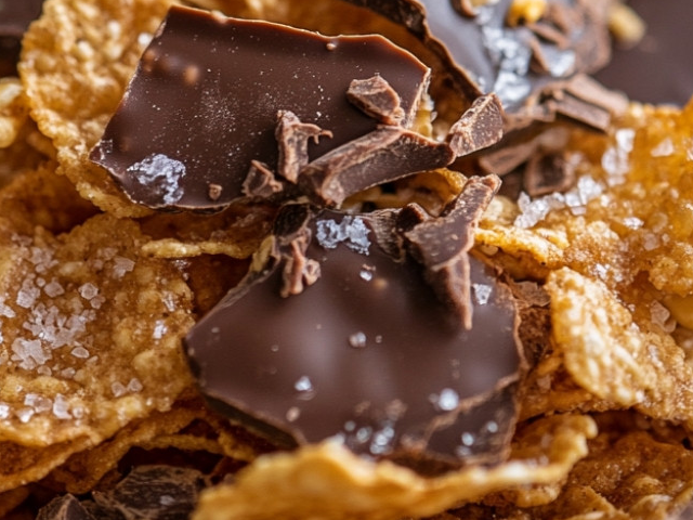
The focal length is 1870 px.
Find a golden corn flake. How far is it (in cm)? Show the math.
Location: (376, 484)
Edge pixels: (194, 514), (584, 452)
Size in the image = sqrt((584 - 194)^2 + (514 - 452)^2) = 395 px
Real size: about 2.9 cm
Depth = focal length * real size / size in the image = 1870 * 2.9 / 395 = 13.7 cm
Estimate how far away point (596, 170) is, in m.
0.167
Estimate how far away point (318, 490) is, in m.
0.137
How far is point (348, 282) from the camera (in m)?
0.151
